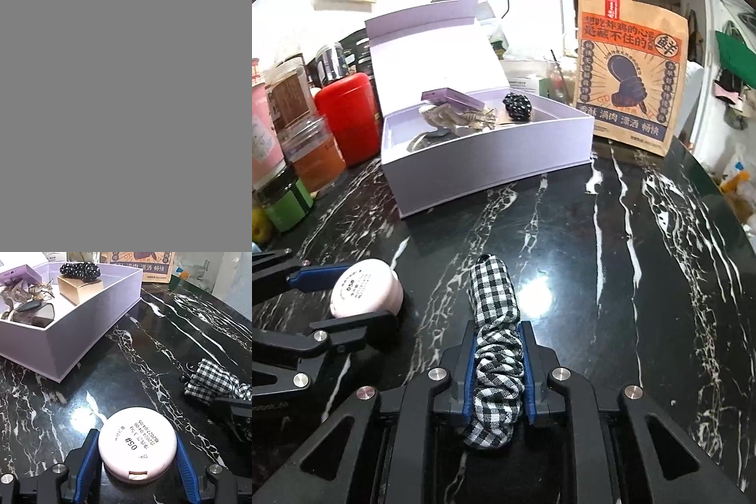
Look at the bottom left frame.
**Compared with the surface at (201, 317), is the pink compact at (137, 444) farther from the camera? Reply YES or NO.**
NO.

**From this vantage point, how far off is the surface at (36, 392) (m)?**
The depth is 0.160 m.

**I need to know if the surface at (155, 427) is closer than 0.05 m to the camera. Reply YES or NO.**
NO.

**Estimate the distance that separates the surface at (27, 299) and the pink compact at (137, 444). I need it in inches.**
That's roughly 11.5 in.

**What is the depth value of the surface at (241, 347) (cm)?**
It's 23.3 cm away.

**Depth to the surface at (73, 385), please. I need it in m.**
Roughly 0.168 m.

